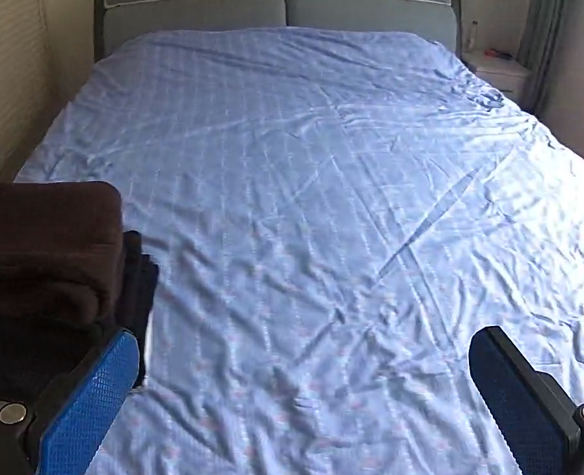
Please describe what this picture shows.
The picture shows a bed with a wrinkled light blue sheet and a grey headboard, with dark folded fabric at the left and two blue gripper fingers at the lower edges.

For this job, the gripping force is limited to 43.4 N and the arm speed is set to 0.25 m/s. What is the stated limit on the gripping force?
43.4 N

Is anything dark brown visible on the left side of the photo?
Yes, there is.

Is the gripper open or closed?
The gripper is open.

Tell me the distance between the camera and the point at (105, 50). Report lengths in centimetres.
172.6

camera to the grey headboard seen at (283, 0) distance pls
Report lengths in centimetres.
171.9

